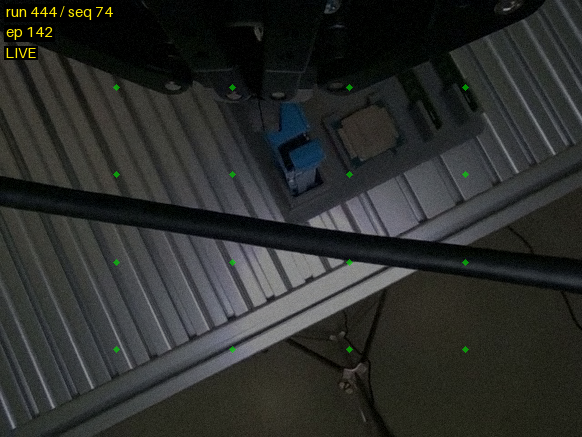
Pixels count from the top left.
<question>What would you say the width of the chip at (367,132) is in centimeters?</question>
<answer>4.9 cm</answer>
